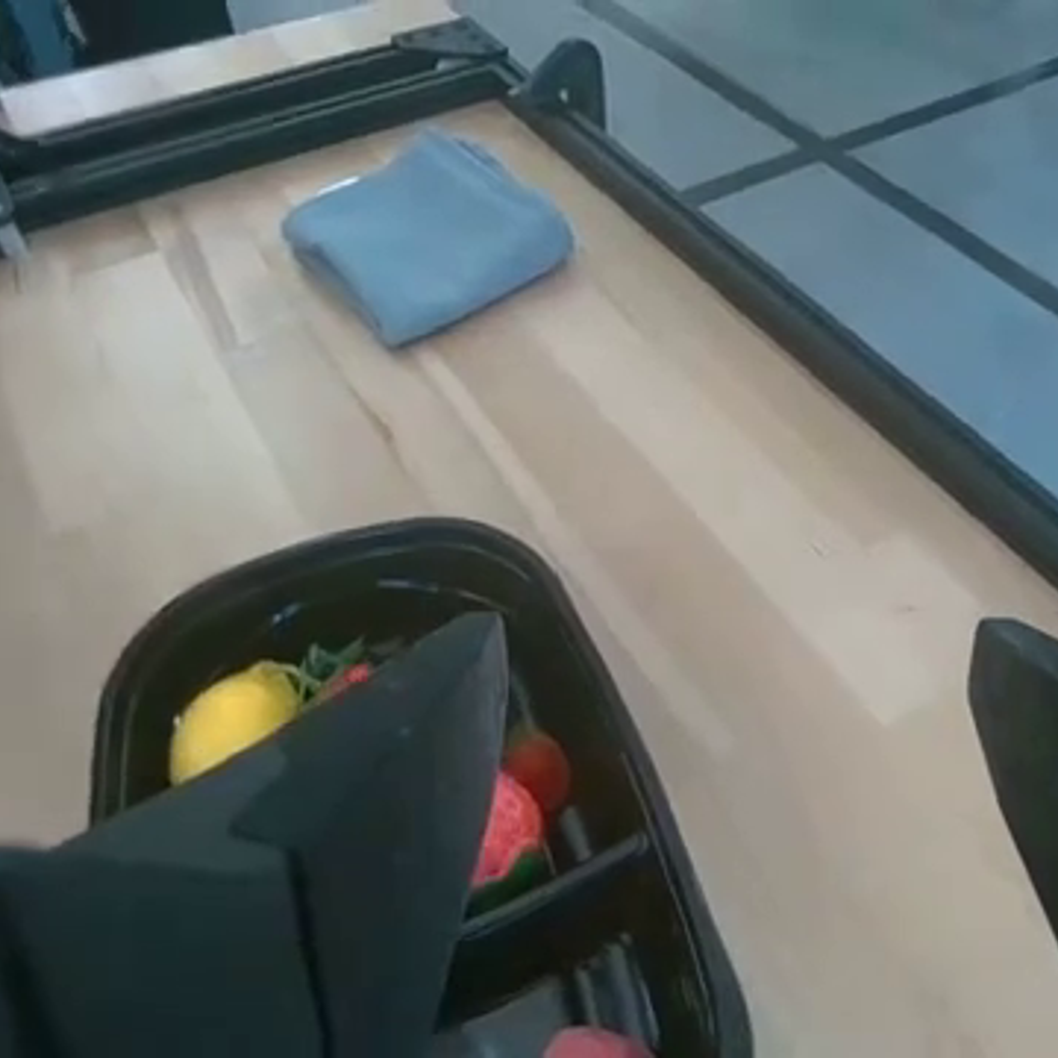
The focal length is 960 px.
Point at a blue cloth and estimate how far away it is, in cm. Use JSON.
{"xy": [424, 236], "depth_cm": 52.2}
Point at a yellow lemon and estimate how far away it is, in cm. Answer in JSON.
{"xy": [242, 706], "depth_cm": 30.6}
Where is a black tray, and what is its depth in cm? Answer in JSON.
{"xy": [601, 953], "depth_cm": 28.8}
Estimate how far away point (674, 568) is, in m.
0.392
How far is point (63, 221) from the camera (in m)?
0.575
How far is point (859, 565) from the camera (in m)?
0.392
